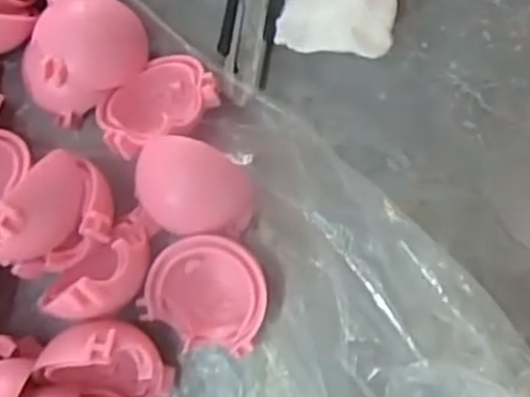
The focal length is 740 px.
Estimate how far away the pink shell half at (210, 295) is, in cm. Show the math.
Edge pixels: (138, 300), (268, 299)
True span: about 3.3 cm
Span in pixels = sqrt((268 - 138)^2 + (300 - 299)^2) = 130 px
Distance from the camera = focal length * true span / span in pixels = 740 * 3.3 / 130 = 18.8 cm
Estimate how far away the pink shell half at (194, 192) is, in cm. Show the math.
Edge pixels: (134, 186), (253, 187)
True span: about 3.0 cm
Span in pixels = sqrt((253 - 134)^2 + (187 - 186)^2) = 119 px
Distance from the camera = focal length * true span / span in pixels = 740 * 3.0 / 119 = 18.7 cm
